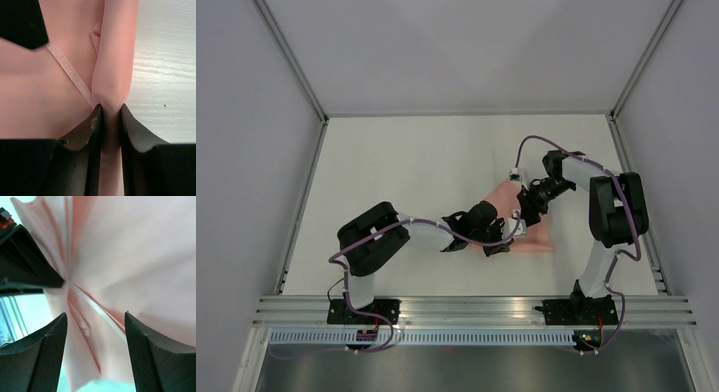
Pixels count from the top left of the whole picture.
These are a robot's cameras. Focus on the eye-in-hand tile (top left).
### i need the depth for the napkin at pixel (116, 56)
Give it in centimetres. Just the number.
15

